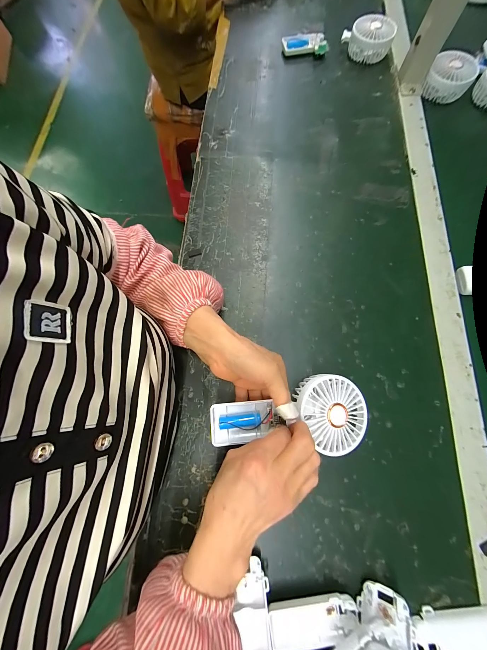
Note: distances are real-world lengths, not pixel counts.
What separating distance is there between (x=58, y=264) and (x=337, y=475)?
14.54 inches

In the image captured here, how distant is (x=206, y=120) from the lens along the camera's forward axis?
461 millimetres

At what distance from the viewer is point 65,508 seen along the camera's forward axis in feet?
0.522

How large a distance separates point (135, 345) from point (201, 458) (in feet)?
0.616

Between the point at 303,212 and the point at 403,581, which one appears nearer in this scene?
the point at 403,581

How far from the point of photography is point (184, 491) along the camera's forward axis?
0.300m

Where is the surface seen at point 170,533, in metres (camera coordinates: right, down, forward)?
(-0.090, 0.254, 0.289)

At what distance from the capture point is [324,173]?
419 mm

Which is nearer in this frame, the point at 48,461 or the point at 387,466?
the point at 48,461

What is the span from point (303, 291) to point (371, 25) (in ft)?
1.992

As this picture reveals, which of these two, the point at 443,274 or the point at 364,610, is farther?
the point at 443,274

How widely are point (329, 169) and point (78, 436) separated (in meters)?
0.529

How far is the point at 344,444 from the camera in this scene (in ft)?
0.884

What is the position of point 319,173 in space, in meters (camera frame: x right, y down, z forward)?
(0.140, -0.282, 0.420)

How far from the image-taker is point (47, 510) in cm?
14.8

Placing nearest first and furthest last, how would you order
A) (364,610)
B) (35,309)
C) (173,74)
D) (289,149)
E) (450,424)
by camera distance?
(35,309)
(364,610)
(450,424)
(289,149)
(173,74)

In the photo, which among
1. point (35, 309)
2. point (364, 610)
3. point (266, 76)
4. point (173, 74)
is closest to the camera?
point (35, 309)

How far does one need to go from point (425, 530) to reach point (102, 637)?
0.343 metres

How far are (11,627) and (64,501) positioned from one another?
0.064m

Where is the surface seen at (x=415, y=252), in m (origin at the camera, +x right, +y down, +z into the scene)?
(0.277, -0.118, 0.371)

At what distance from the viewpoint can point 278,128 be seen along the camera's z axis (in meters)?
0.457

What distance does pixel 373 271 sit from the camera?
1.201 ft

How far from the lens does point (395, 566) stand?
0.279 meters
